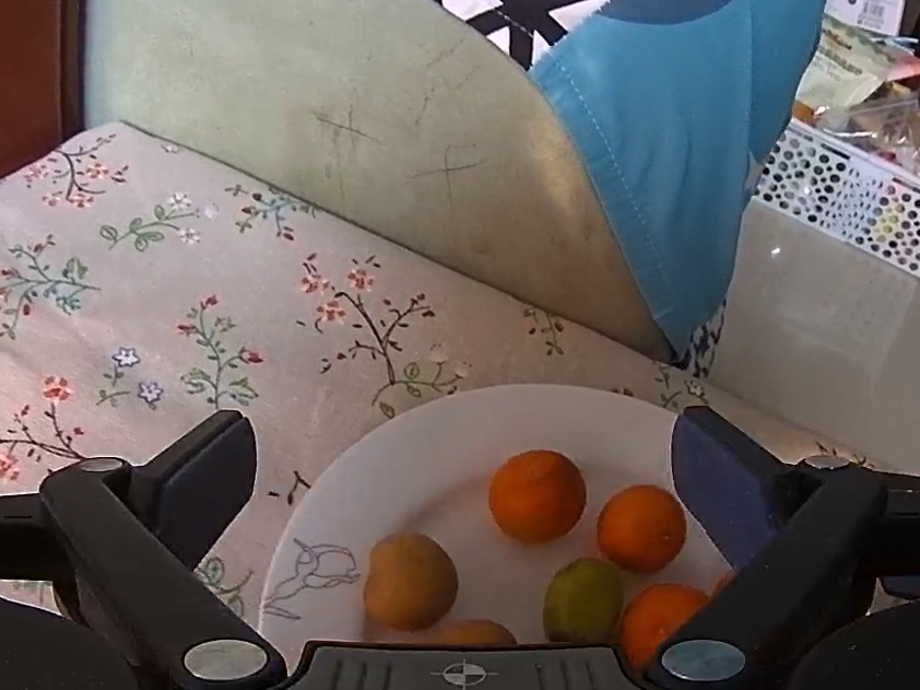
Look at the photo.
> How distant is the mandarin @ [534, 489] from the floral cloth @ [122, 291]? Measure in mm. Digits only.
178
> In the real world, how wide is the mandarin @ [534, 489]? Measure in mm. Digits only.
31
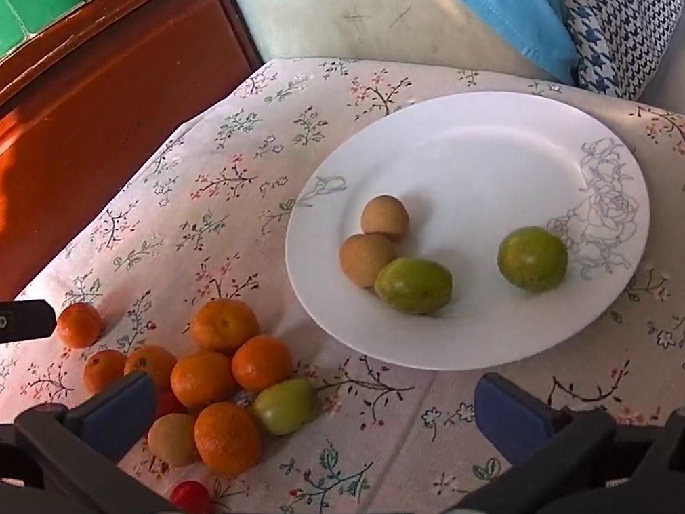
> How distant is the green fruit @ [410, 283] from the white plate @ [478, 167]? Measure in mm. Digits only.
108
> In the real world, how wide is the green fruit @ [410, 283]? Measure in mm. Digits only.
25
